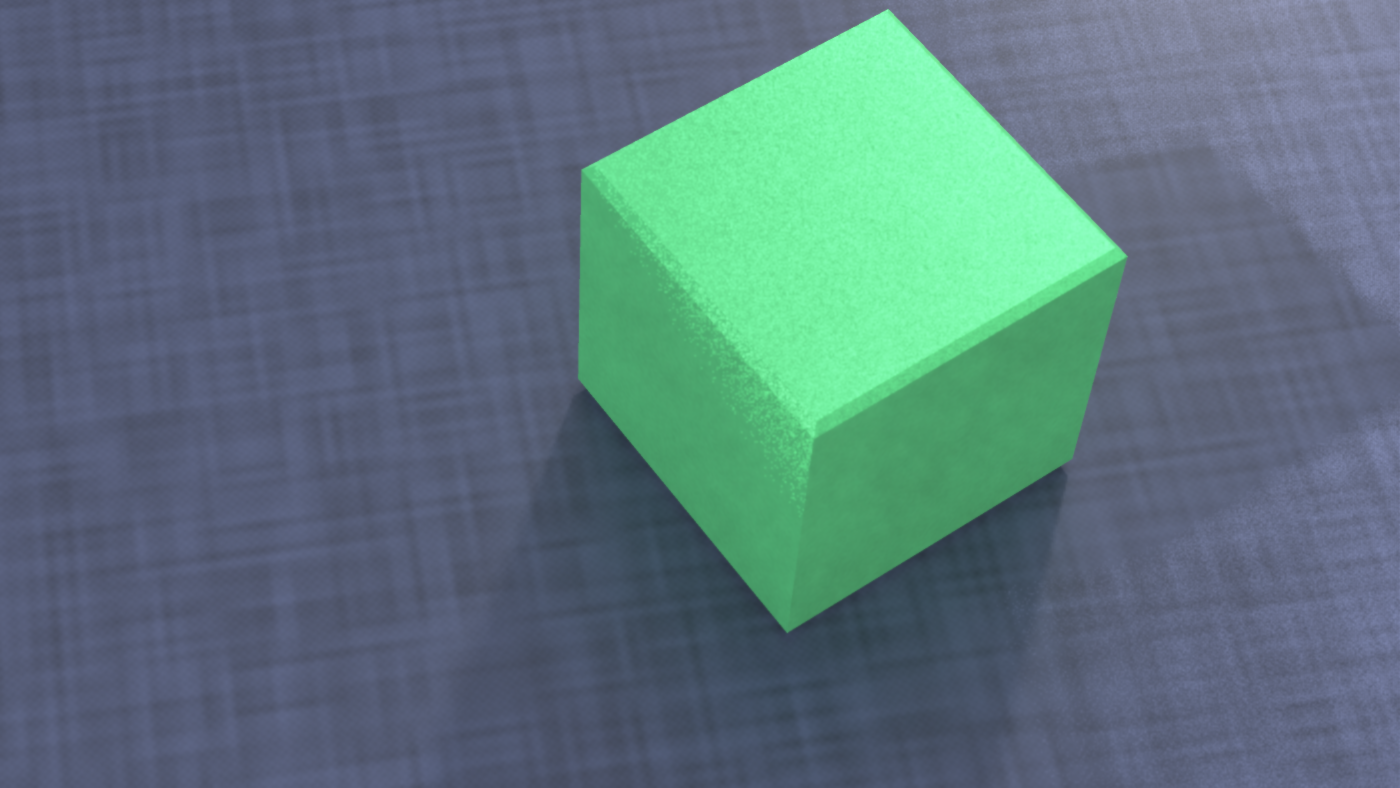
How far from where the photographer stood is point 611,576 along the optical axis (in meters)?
0.37

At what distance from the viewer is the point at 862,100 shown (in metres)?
0.35

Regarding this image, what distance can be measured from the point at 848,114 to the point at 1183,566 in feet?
0.24

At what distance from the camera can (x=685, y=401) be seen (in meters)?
0.35

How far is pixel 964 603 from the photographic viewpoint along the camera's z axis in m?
0.37

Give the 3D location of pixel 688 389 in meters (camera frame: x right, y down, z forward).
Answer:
(-0.001, -0.001, 0.350)

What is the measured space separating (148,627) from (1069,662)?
0.11m

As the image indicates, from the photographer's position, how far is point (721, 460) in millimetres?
352

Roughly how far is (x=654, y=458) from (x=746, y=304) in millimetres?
43

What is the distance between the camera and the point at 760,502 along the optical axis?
348 millimetres

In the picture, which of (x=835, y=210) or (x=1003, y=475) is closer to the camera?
(x=835, y=210)

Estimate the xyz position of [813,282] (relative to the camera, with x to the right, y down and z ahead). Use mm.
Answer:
(13, -13, 336)

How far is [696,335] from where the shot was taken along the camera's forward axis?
0.34m

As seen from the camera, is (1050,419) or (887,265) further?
(1050,419)

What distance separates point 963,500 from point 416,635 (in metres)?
0.07

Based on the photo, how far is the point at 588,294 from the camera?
1.192ft

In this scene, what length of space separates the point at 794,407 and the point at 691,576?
0.153 feet

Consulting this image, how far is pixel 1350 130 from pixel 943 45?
0.06m

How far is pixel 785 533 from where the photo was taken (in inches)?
13.62

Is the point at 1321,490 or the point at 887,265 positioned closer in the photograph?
the point at 887,265

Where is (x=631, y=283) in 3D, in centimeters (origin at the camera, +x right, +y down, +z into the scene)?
(-0.8, -1.3, 34.9)
